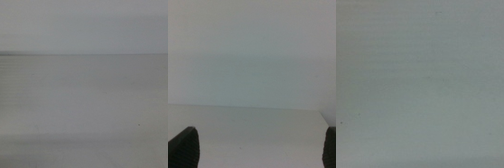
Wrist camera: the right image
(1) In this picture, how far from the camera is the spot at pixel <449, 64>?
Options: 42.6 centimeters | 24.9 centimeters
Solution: 42.6 centimeters
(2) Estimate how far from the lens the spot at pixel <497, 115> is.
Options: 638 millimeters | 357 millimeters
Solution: 357 millimeters
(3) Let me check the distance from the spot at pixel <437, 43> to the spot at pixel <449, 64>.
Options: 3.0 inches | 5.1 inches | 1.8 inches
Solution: 1.8 inches
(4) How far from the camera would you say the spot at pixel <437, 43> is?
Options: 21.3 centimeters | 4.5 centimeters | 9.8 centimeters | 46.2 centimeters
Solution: 46.2 centimeters
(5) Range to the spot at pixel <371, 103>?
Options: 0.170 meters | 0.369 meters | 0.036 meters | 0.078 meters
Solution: 0.369 meters
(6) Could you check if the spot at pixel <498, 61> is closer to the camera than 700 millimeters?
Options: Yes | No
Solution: Yes
